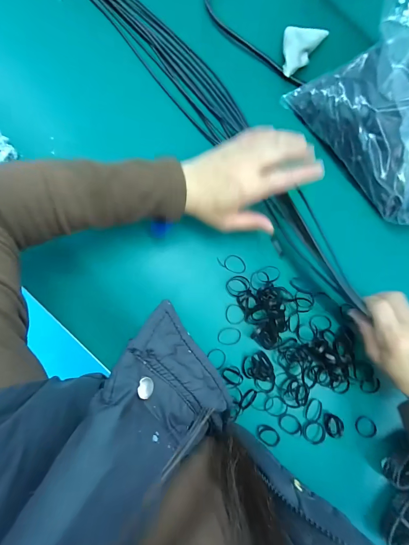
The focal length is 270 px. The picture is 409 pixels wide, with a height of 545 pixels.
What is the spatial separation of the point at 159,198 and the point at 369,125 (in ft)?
0.931

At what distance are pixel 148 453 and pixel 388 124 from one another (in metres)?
0.421

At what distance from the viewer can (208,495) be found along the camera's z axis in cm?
18.1

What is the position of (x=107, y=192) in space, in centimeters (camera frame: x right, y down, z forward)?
(-9.2, -7.6, 26.0)

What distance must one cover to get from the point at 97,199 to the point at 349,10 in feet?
1.499

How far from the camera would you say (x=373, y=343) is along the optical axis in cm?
31.6

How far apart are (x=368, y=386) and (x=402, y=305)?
5.27 inches

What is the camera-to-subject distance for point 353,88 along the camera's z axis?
34.2 cm

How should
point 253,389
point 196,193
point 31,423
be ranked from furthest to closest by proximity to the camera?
point 253,389
point 196,193
point 31,423

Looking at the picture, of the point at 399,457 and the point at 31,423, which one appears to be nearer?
the point at 31,423

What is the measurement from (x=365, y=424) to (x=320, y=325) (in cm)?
14.7

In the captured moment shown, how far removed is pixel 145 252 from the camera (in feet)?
1.217

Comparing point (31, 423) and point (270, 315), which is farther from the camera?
point (270, 315)

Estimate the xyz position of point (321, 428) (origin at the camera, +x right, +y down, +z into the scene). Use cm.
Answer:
(15.3, 20.4, 35.8)

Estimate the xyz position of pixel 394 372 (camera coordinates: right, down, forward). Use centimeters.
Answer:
(20.8, 10.9, 30.0)

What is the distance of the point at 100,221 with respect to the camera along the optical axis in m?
0.276

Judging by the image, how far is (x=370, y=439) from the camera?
1.208 ft

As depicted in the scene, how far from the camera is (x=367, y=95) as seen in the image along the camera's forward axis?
0.334m

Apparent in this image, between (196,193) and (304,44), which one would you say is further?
(304,44)

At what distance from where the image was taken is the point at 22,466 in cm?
11.5

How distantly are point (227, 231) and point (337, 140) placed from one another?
0.679 ft

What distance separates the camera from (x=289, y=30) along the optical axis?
39.2 cm

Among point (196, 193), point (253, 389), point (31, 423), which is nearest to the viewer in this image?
point (31, 423)
